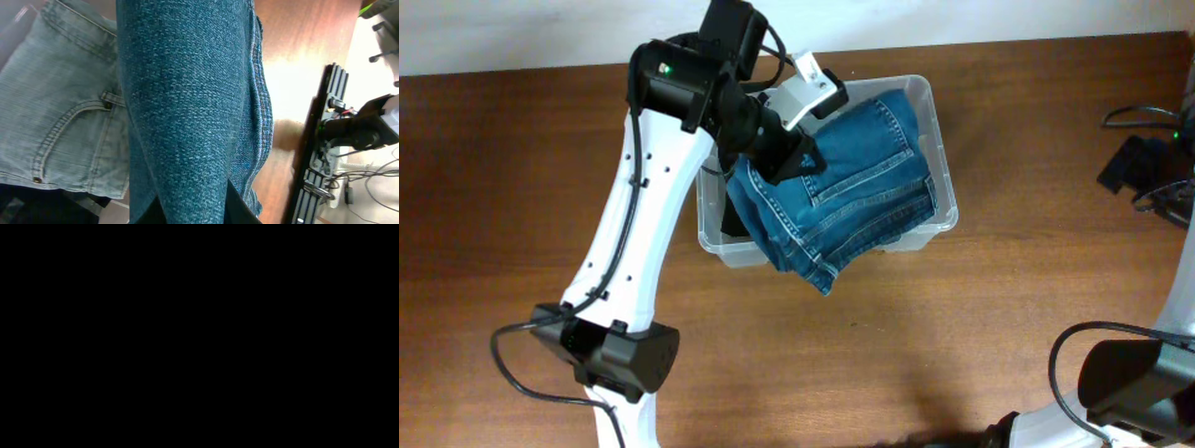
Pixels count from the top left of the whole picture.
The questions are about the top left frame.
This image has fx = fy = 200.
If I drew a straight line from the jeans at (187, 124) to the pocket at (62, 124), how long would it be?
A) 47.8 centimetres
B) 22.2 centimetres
B
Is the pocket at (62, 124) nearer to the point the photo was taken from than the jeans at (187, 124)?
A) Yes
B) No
B
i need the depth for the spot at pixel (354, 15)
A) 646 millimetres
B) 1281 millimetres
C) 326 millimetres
A
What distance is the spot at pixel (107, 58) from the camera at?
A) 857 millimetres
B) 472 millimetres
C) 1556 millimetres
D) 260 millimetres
D
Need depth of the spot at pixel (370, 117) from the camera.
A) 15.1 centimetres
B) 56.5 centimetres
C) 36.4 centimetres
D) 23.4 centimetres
C
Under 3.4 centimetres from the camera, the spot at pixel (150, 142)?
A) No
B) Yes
A
